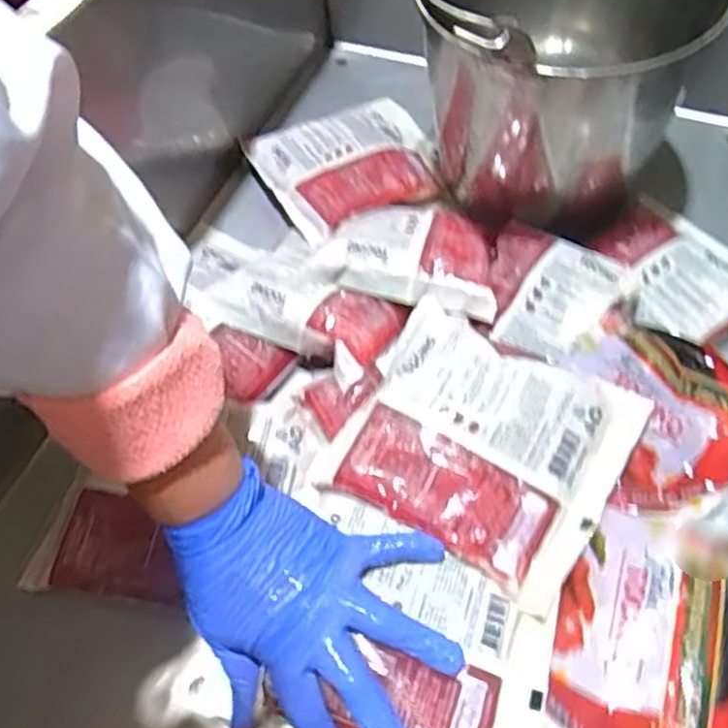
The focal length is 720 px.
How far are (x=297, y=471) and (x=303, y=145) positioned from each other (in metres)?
0.30

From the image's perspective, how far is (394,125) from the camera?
66.2 centimetres

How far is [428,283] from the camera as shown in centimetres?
52.2

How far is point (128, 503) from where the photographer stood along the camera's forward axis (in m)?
0.47

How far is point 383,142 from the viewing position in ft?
2.08

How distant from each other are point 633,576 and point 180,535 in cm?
25.3

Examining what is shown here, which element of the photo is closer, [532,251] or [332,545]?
[332,545]

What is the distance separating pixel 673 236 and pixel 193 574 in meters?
0.42

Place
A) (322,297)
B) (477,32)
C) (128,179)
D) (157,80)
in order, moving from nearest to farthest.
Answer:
(128,179) → (477,32) → (322,297) → (157,80)

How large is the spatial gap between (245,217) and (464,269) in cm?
21.1

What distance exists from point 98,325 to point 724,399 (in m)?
0.39

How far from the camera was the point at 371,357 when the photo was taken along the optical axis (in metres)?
0.51

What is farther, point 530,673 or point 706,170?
point 706,170

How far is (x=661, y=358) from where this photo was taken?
48.4cm

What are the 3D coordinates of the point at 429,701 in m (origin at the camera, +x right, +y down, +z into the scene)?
(0.037, 0.178, 0.408)

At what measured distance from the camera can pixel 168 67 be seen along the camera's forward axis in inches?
25.82

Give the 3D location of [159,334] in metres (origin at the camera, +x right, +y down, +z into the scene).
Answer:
(-0.094, -0.016, 0.339)

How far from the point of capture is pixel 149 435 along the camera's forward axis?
1.147ft

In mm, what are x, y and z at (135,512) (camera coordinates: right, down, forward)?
(-143, 90, 473)

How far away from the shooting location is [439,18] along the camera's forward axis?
441mm

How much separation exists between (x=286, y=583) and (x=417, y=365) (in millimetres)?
153

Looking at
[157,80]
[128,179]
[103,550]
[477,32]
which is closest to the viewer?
[128,179]

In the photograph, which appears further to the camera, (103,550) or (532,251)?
(532,251)
